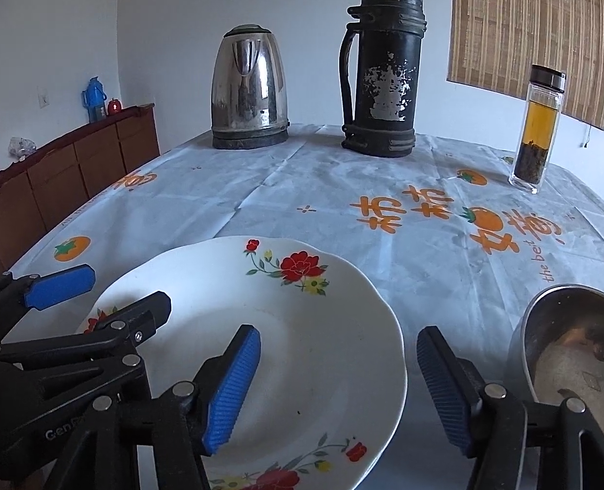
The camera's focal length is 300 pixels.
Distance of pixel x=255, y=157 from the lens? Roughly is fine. around 487 millimetres
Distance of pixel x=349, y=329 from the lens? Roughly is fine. around 149 millimetres
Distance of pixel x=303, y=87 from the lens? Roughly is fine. around 1637 millimetres
